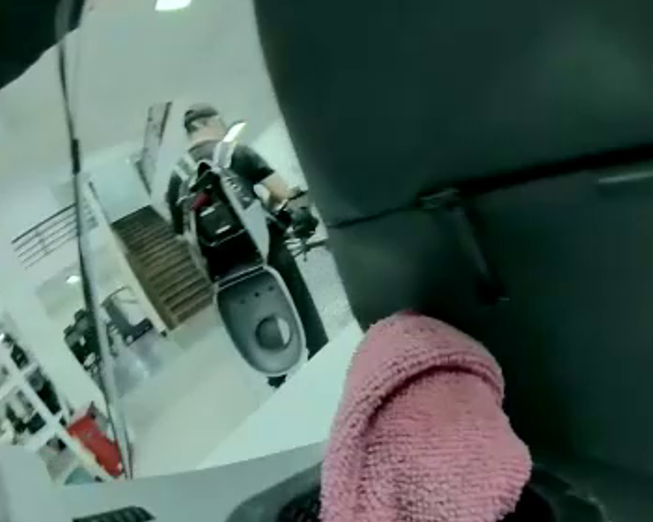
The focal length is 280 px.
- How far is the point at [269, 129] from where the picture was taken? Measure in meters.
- 4.600 meters
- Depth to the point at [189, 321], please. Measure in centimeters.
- 460.2 centimeters
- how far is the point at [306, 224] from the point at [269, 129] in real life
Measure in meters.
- 1.664 meters
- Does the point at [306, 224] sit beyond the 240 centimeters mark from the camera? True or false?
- True
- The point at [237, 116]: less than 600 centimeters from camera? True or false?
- True
